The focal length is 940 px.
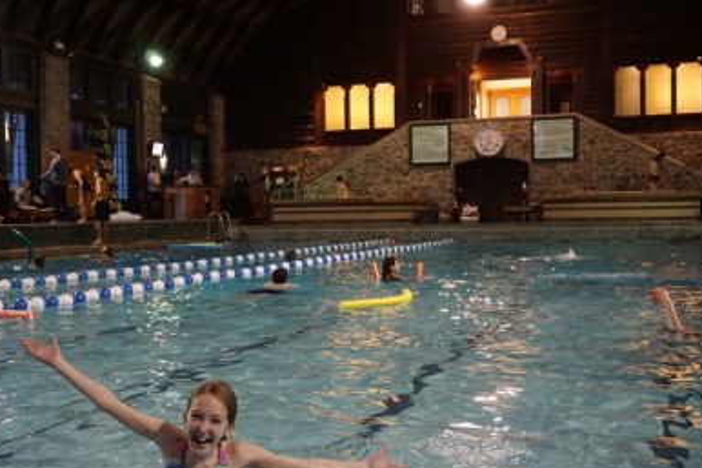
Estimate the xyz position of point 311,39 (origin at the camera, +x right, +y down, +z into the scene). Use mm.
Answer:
(-1329, -6579, 31761)

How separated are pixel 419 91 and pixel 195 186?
27.5 ft

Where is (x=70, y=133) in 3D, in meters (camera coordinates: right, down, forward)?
(-7.50, -2.67, 24.79)

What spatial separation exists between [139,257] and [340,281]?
21.0 ft

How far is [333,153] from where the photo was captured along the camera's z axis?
1243 inches

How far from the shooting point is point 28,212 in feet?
64.1

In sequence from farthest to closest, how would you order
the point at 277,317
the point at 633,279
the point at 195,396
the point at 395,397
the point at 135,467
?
1. the point at 633,279
2. the point at 277,317
3. the point at 395,397
4. the point at 135,467
5. the point at 195,396

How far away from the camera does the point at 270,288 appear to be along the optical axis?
1020 cm

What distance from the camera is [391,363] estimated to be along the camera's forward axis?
6.03 meters

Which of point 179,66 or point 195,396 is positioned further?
point 179,66

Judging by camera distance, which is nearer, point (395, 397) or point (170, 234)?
point (395, 397)

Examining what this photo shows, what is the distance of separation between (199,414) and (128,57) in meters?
25.5

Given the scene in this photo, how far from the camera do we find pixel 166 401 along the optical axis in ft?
16.4

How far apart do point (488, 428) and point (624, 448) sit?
65cm

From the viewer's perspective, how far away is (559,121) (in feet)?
87.1

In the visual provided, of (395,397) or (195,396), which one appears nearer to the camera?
(195,396)

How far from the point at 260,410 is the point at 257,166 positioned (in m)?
27.9

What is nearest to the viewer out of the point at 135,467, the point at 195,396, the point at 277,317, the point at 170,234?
the point at 195,396

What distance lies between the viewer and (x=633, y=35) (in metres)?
28.5

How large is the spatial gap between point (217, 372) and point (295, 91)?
26804 millimetres

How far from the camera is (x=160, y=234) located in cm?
2125

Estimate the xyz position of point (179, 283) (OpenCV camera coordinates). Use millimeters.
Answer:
(-2082, 594, 11272)

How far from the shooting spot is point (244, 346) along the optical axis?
677 centimetres
